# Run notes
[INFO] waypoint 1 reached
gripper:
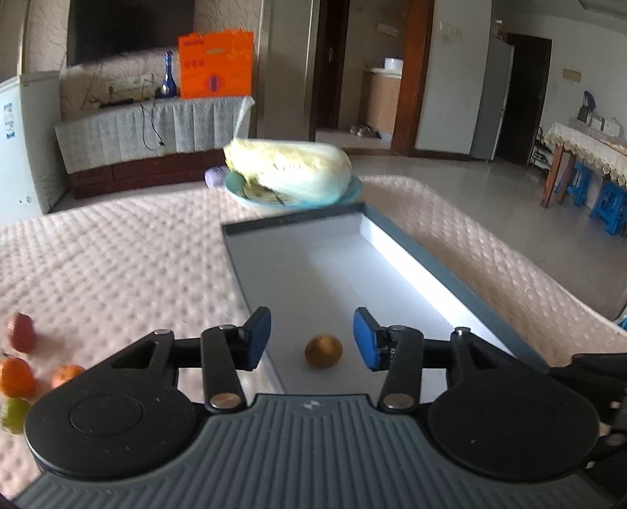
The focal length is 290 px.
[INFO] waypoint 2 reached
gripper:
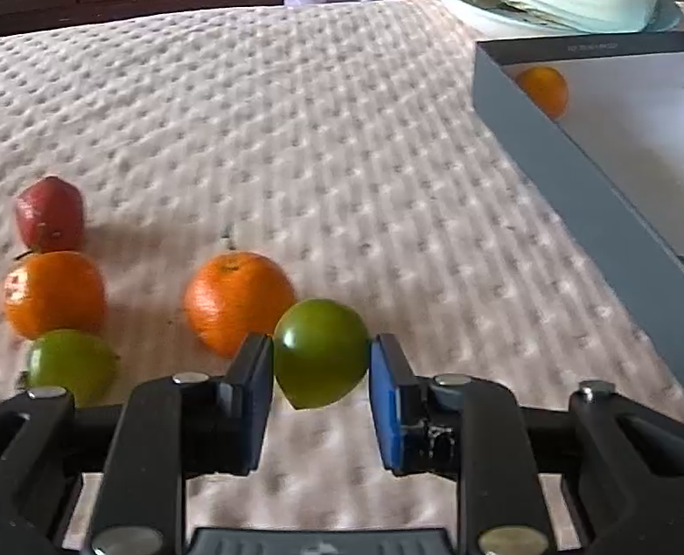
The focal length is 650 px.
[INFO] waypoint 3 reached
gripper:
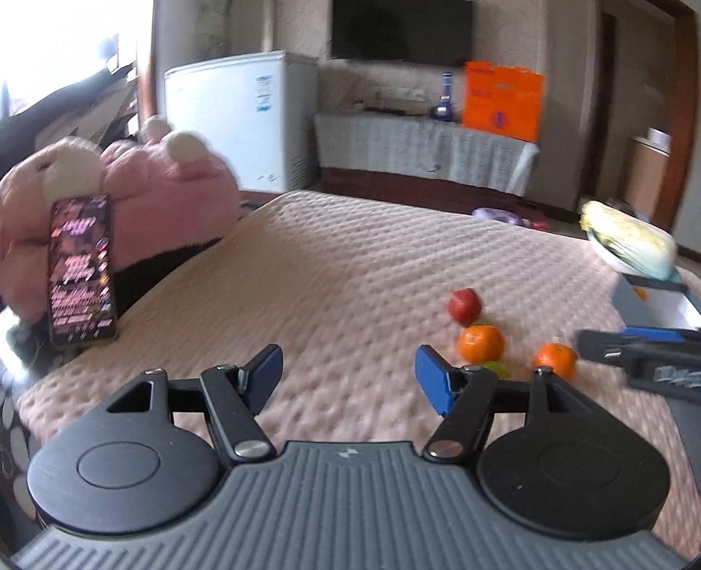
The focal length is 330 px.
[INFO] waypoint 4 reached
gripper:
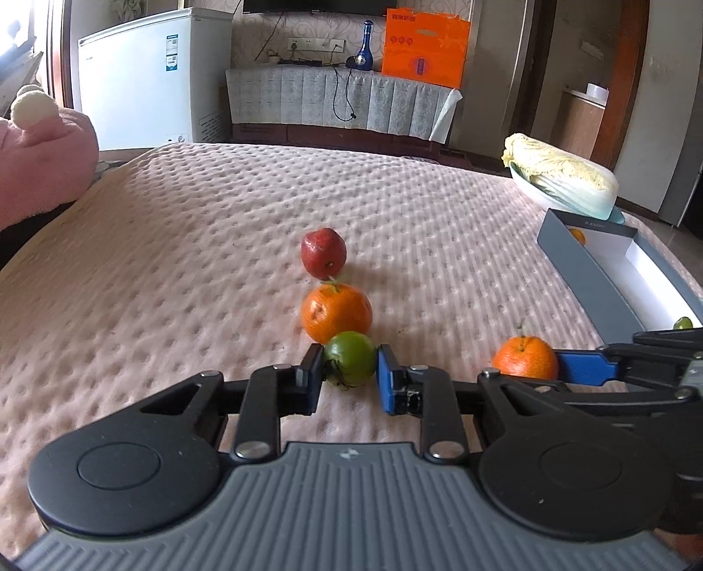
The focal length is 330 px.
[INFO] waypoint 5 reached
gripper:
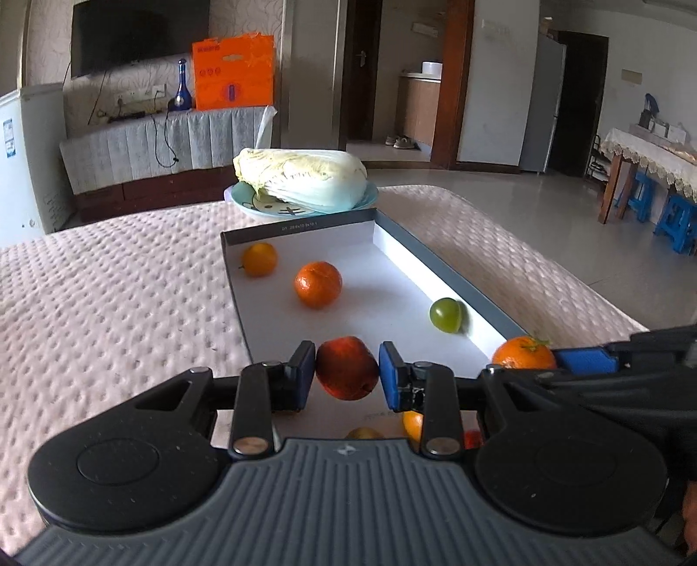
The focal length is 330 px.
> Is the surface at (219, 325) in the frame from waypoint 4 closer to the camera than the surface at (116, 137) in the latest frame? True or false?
true
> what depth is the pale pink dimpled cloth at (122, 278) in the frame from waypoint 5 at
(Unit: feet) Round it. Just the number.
1
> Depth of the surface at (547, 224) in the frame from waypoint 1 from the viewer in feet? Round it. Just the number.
6
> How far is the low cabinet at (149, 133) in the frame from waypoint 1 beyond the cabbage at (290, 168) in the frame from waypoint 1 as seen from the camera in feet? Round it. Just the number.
3
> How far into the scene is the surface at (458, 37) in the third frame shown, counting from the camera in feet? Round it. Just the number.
5
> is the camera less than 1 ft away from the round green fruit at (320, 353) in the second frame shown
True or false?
true
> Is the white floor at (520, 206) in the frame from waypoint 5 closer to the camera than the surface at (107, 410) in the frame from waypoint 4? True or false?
false
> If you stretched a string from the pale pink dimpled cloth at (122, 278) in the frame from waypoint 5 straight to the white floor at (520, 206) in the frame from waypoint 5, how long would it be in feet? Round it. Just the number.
8
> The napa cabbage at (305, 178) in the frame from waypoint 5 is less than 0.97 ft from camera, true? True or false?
false
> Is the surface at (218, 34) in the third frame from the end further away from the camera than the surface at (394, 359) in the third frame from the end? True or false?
true
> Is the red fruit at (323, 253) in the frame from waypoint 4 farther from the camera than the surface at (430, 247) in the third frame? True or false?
false
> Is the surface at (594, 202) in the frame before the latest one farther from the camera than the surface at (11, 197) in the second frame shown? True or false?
true
